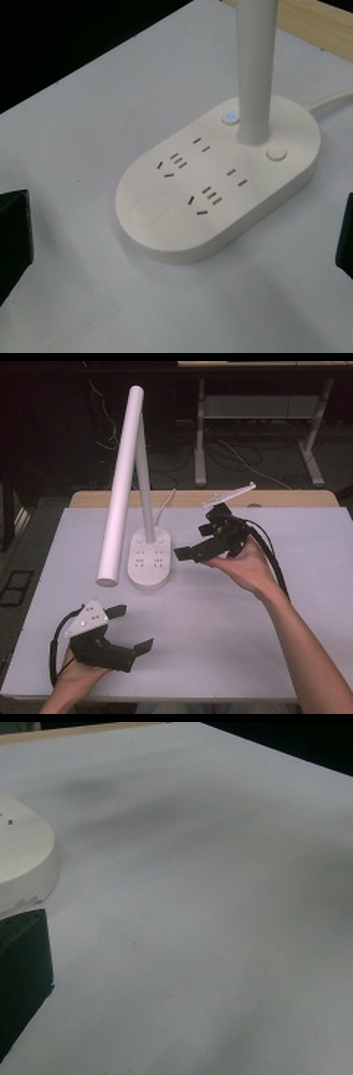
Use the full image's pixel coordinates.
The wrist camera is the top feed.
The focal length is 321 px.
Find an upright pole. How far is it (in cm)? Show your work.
Location: (256, 67)
Edges: (238, 72), (272, 72)
Span in pixels = 272 - 238 = 34 px
Real span ≈ 2.1 cm
Distance from the camera = focal length · real span / span in pixels = 321 · 2.1 / 34 = 19.8 cm
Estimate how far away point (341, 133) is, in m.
0.281
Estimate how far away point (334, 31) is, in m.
0.394
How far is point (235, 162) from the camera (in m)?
0.254
